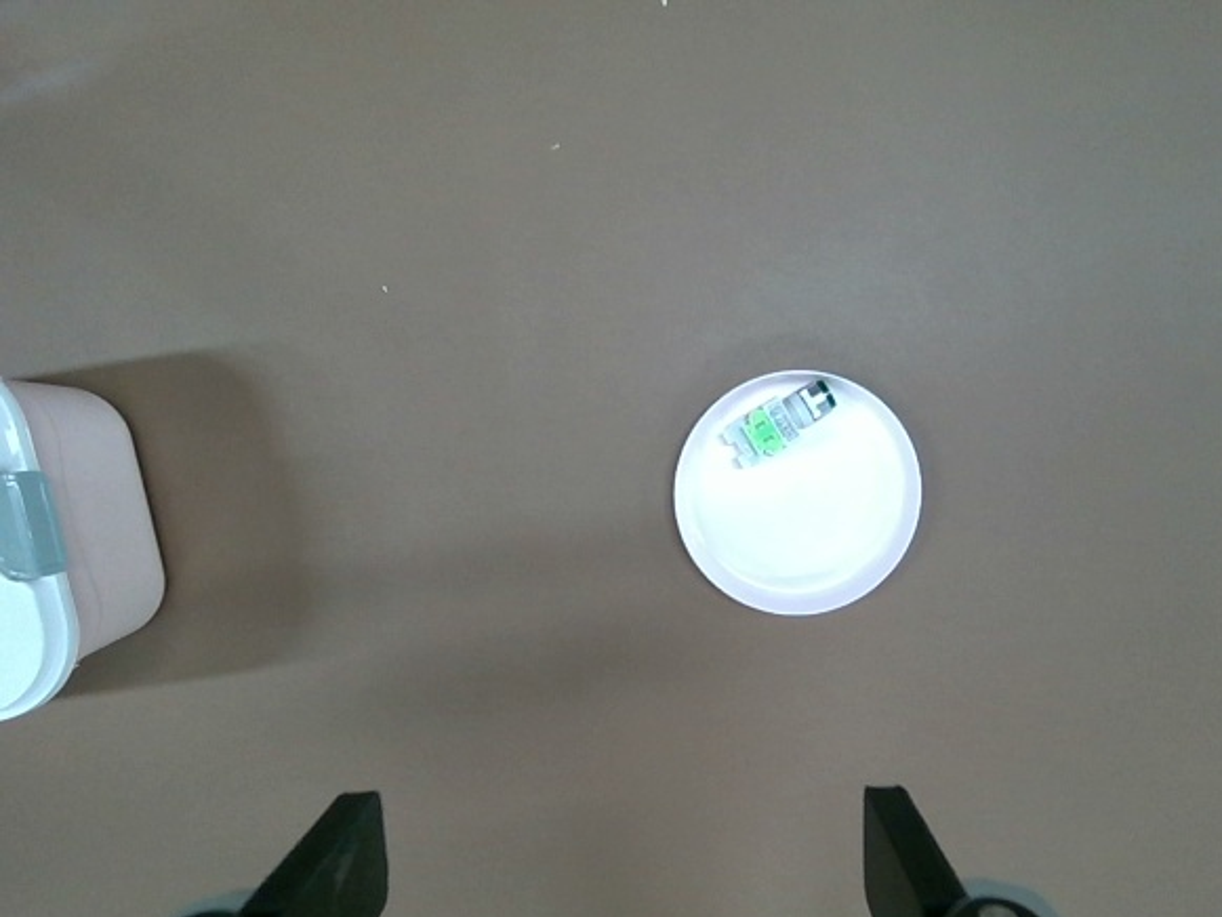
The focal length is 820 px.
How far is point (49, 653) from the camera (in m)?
0.51
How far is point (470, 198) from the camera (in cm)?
60.8
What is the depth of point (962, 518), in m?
0.62
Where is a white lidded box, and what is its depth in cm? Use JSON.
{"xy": [45, 613], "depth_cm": 50.2}
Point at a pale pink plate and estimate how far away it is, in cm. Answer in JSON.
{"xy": [810, 539], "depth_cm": 62.8}
